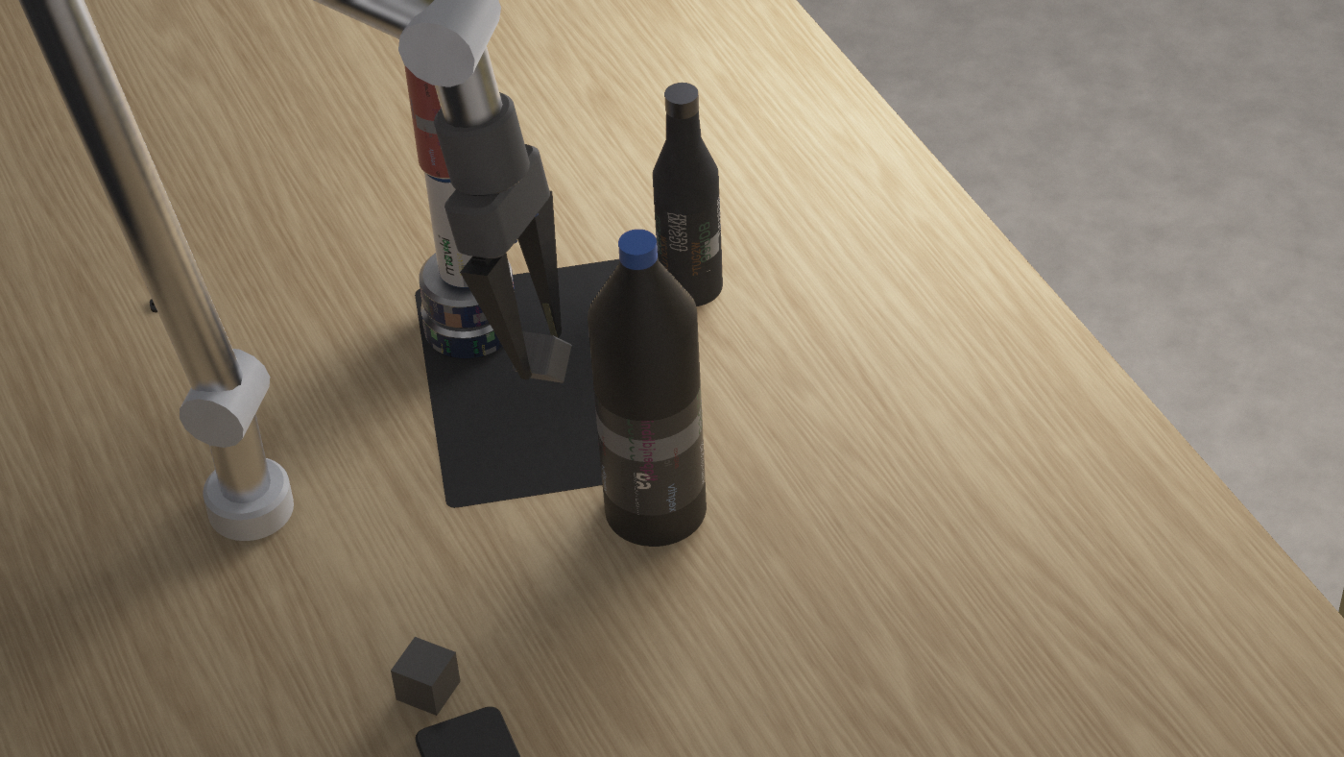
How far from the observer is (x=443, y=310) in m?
2.360

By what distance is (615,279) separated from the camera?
80.99 inches

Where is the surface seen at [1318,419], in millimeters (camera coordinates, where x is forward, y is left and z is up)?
(3596, -889, -56)

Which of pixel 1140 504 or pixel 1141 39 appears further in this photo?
pixel 1141 39

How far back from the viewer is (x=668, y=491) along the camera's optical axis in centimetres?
218.2

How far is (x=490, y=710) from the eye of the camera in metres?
2.103

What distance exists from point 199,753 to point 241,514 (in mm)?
228

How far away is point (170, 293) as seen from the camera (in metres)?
2.069

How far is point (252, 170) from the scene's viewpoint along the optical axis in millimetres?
2597

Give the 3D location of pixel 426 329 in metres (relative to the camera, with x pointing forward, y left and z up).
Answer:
(2.395, 0.225, 0.044)

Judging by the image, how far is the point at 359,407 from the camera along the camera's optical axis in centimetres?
236.0

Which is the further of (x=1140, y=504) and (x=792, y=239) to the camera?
(x=792, y=239)

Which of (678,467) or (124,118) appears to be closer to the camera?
(124,118)

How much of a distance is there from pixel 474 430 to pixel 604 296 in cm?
31.0

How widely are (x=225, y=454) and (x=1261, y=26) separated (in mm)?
2490

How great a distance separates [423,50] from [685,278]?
2.035 ft

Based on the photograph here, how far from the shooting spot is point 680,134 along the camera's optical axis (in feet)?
7.560
